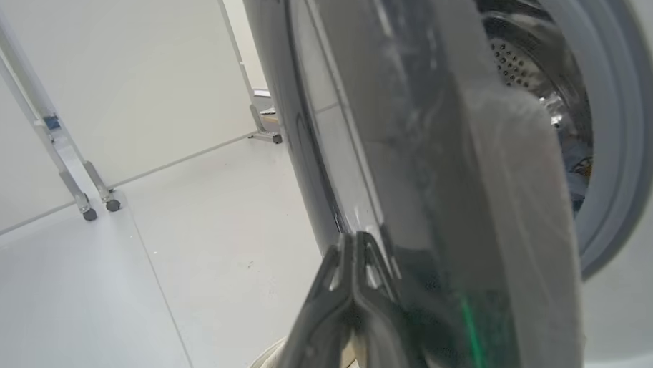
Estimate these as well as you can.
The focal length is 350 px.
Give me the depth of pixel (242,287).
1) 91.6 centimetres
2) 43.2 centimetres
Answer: 1
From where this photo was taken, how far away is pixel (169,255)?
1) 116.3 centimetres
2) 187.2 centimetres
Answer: 1
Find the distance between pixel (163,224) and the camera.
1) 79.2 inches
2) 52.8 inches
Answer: 2
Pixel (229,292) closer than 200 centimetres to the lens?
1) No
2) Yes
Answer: 2
